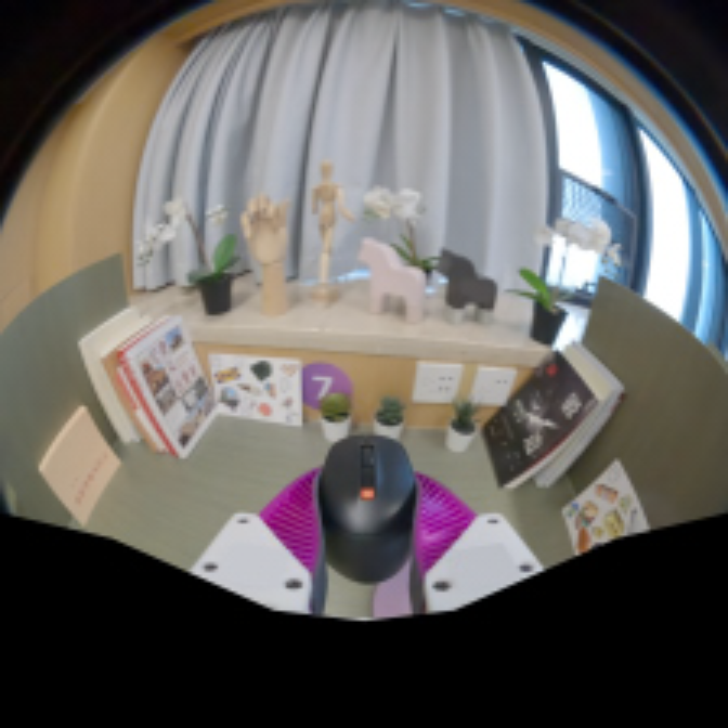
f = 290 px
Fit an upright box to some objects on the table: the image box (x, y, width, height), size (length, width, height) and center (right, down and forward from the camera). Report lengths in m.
1. small potted plant: [318, 393, 33, 49], [0.055, 0.037, 0.093], [-0.058, 0.110, 0.551] m
2. small potted plant: [374, 396, 32, 43], [0.058, 0.037, 0.095], [0.047, 0.119, 0.546] m

